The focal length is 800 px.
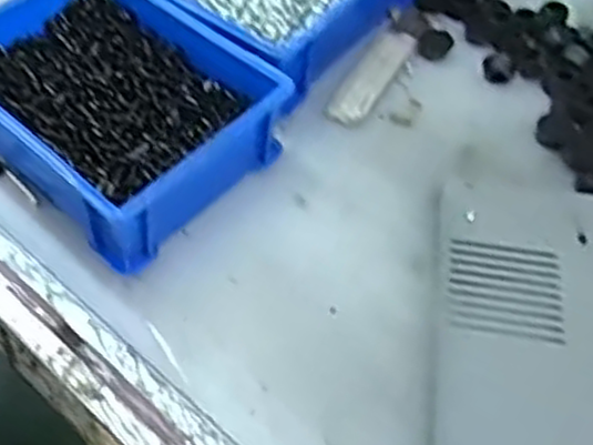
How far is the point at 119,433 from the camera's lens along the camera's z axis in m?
0.412

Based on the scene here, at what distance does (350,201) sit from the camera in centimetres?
51.0

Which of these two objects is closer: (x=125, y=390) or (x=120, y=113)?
(x=125, y=390)

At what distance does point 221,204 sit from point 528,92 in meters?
0.230

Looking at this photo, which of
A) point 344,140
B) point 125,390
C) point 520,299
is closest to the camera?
point 125,390

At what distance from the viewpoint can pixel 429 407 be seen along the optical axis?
434 millimetres

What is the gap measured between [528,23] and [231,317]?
0.312 metres

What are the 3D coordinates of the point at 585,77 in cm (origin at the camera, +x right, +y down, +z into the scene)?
(19.3, -9.9, 56.5)

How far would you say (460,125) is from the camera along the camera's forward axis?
55.4 centimetres

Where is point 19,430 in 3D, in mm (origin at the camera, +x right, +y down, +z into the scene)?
(-436, 326, 1234)

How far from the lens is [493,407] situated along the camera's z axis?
0.432 m

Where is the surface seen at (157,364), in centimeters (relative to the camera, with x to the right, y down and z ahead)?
(-7.6, 7.7, 43.5)

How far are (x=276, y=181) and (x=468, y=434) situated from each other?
18.9 centimetres

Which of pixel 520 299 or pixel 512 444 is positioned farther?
pixel 520 299

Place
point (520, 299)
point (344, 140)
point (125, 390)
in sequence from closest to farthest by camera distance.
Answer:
1. point (125, 390)
2. point (520, 299)
3. point (344, 140)

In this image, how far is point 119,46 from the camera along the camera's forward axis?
531mm

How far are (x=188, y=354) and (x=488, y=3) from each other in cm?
34.6

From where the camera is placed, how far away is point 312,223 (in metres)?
0.501

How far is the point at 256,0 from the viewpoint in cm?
54.4

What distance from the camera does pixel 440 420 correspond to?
431 millimetres

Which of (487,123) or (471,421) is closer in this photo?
(471,421)

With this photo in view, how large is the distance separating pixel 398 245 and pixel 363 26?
19.0 centimetres

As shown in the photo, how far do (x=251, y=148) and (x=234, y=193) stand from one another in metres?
0.034
